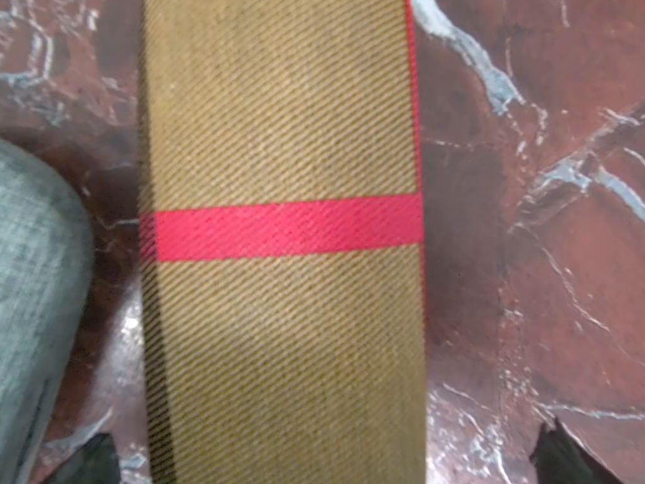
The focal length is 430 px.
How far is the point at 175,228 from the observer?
83mm

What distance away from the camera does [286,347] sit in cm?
8.3

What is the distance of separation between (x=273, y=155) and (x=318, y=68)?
0.02 metres

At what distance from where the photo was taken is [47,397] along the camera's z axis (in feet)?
0.33

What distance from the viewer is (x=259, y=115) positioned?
3.13 inches

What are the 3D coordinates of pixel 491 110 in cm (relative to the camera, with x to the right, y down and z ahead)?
(4.9, -3.6, 12.1)

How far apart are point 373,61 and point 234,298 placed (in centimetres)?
5.1

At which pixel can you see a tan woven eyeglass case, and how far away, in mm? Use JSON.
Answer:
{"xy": [280, 224], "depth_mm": 81}

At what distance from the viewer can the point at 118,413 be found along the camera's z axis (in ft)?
0.40

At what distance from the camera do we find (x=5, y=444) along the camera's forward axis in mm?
89

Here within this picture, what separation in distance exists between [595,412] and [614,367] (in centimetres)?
1.4

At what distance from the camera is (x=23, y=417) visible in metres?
0.09

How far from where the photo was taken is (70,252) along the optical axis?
0.09 meters

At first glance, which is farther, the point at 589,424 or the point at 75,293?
the point at 589,424

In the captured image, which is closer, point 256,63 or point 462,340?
point 256,63

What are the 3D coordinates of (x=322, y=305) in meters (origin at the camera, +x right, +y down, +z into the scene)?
(0.000, 0.011, 0.083)

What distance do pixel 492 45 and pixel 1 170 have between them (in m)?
0.12
